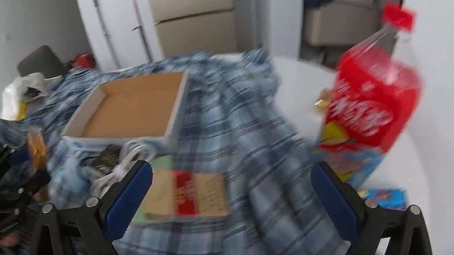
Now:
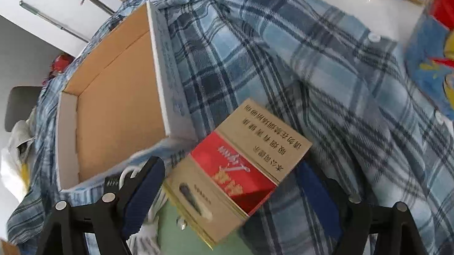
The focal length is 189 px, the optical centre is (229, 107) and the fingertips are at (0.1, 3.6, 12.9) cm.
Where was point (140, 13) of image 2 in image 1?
[177, 75]
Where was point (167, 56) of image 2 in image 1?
[181, 107]
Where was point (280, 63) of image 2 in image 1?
[233, 133]
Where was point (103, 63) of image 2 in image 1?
[137, 88]
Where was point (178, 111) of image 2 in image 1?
[173, 132]
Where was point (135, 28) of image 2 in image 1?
[169, 82]
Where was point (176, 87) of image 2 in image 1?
[177, 125]
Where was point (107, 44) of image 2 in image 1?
[146, 80]
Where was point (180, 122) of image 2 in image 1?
[172, 139]
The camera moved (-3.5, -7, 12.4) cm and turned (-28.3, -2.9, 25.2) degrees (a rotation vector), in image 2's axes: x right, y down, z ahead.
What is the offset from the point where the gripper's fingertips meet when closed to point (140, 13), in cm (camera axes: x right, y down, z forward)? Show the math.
Match in image 1: (177, 75)
Lens distortion: too large to triangulate
Depth ≈ 21.1 cm
Right of the camera ≈ -12.1 cm
Down from the camera ≈ -12.8 cm
Offset = (right, down, depth) - fingertips = (-12.1, -12.8, 21.1) - (0.1, 3.6, 12.9) = (-12.2, -16.4, 8.2) cm
Would closing now pinch that exact spot? no
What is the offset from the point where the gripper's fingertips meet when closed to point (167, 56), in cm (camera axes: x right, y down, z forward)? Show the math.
Match in image 1: (181, 107)
Lens distortion: too large to triangulate
Depth ≈ 17.9 cm
Right of the camera ≈ -6.3 cm
Down from the camera ≈ -5.2 cm
Offset = (right, down, depth) - fingertips = (-6.3, -5.2, 17.9) - (0.1, 3.6, 12.9) = (-6.4, -8.8, 5.0) cm
Would closing now pinch that exact spot? no
